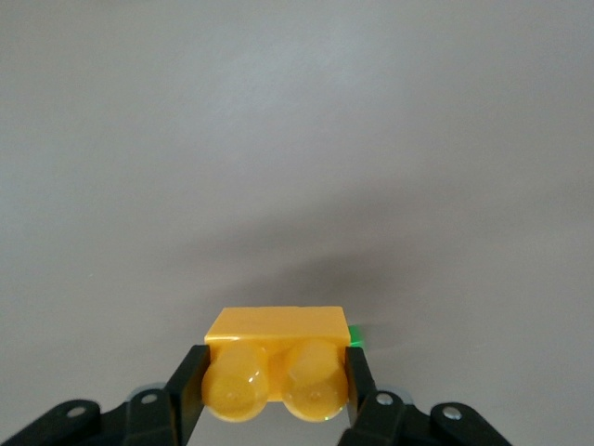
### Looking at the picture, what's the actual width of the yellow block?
2.1 inches

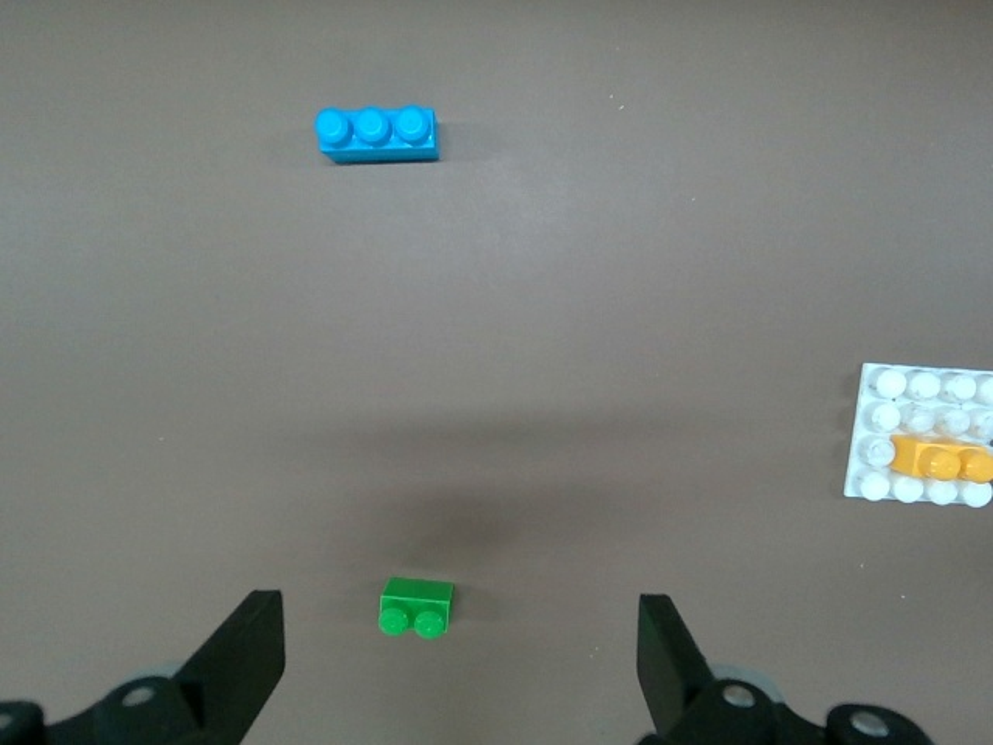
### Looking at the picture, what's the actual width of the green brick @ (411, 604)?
2.5 inches

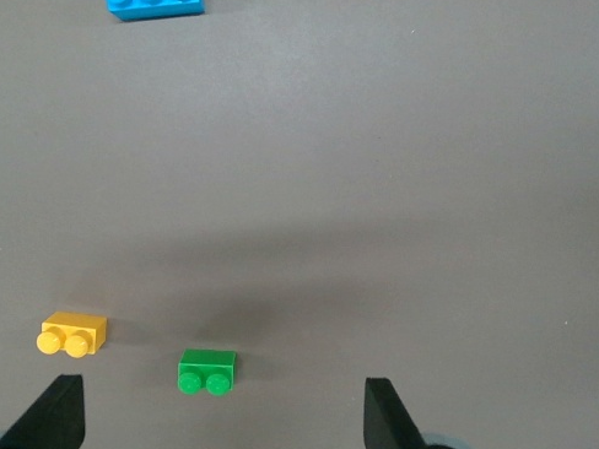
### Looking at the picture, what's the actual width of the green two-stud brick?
2.5 inches

